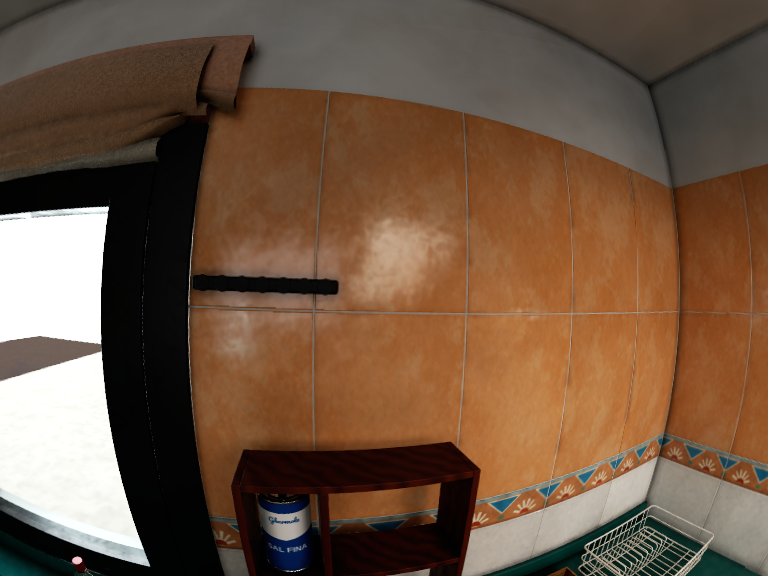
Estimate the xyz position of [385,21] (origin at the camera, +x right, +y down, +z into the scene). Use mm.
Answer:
(4, -697, 686)

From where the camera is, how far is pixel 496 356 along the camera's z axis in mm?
726

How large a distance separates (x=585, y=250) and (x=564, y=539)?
3.124 ft

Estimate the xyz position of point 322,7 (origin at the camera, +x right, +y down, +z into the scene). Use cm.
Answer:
(-16.0, -72.8, 64.9)

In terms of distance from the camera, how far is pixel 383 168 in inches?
26.54

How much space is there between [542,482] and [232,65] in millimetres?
1277

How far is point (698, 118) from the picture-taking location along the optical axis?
0.75m

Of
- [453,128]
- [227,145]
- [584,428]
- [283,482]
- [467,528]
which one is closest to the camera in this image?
[283,482]

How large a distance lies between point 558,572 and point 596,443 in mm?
445

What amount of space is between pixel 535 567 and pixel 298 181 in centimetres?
130.3

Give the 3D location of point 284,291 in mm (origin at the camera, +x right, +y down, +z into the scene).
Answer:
(-185, 7, 607)

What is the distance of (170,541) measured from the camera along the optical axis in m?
0.52

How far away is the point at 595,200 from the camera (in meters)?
0.82

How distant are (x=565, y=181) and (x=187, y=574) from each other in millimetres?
1449

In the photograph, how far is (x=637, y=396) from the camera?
0.86 m

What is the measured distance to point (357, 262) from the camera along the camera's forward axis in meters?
0.66

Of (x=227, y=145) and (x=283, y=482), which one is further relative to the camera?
(x=227, y=145)

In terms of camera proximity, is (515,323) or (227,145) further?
(515,323)

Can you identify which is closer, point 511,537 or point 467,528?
point 467,528

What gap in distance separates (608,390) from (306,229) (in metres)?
0.94

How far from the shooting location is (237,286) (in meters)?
0.59

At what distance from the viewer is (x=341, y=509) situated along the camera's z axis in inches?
25.08

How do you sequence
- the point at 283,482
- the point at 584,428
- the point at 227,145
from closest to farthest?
the point at 283,482 < the point at 227,145 < the point at 584,428
